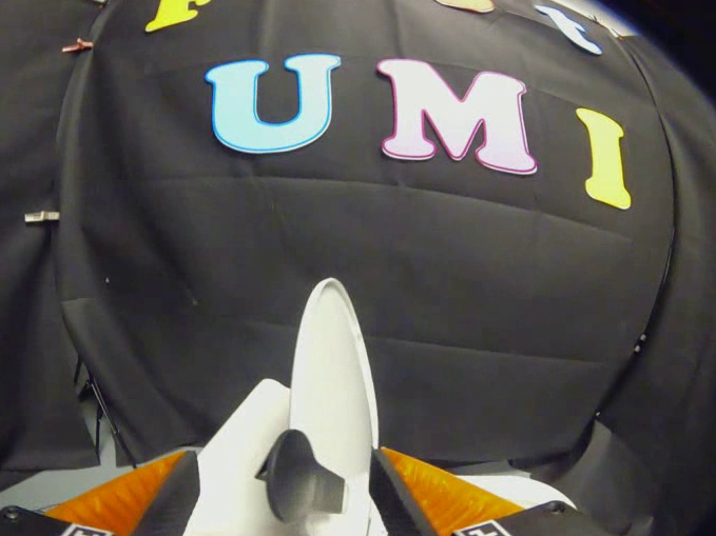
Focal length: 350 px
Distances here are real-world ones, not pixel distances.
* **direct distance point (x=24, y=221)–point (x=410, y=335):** 1.167 m
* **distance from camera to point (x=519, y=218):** 0.750 m
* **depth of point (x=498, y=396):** 0.825 m
